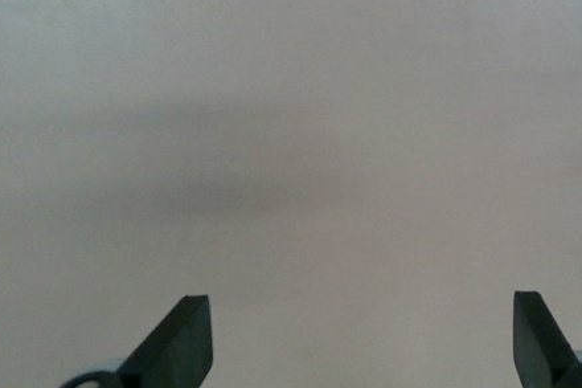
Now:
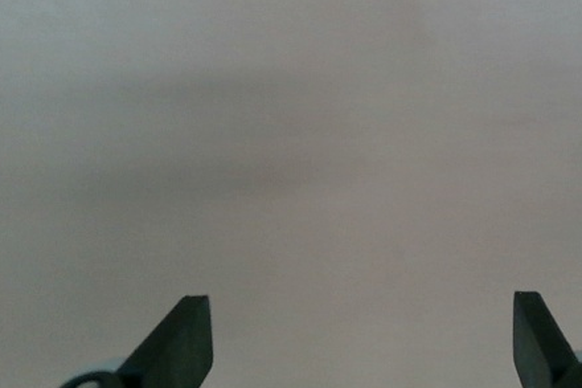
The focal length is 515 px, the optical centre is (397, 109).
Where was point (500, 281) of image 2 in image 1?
[551, 241]
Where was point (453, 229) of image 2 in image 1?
[503, 187]
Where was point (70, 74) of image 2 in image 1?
[114, 26]
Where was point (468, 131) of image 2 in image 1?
[521, 84]
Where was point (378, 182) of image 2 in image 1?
[429, 137]
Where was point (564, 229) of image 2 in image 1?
out of view
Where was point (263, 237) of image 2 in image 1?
[309, 196]
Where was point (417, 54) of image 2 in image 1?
[469, 4]
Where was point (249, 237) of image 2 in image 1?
[294, 196]
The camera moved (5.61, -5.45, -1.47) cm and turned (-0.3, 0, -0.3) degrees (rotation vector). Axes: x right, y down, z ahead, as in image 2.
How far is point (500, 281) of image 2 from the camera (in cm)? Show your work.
Match in image 1: (551, 241)
Lens distortion: small
Without the rotation = (551, 241) rotated by (0.3, 0, 0.3) degrees = (550, 239)
Disparity in x = 550 - 500 = 50 px
Pixels from centre = 550 - 397 = 153 px
Depth = (focal length · move right - pixels from centre · move ahead) / disparity = (515 · 5.61 - 153 · (-1.47)) / 50 = (2889.15 - (-224.91)) / 50 = 3114.06 / 50 = 62.3 cm
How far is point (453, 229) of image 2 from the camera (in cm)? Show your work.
Match in image 1: (503, 187)
Lens distortion: small
Without the rotation = (503, 187) rotated by (0.3, 0, 0.3) degrees = (503, 185)
Disparity in x = 503 - 453 = 50 px
Pixels from centre = 503 - 397 = 106 px
Depth = (focal length · move right - pixels from centre · move ahead) / disparity = (515 · 5.61 - 106 · (-1.47)) / 50 = (2889.15 - (-155.82)) / 50 = 3044.97 / 50 = 60.9 cm
